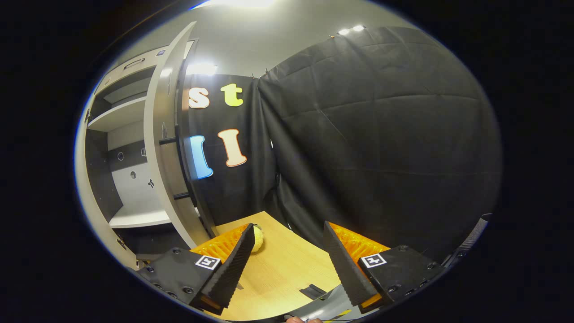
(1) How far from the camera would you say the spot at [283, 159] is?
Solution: The distance between the camera and the spot at [283, 159] comes out to 1082mm.
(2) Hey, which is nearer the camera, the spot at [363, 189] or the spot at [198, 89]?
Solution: In the comparison between the spot at [363, 189] and the spot at [198, 89], the closer to the camera is the spot at [363, 189].
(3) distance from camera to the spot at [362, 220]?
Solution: The spot at [362, 220] sits 671mm from the camera.
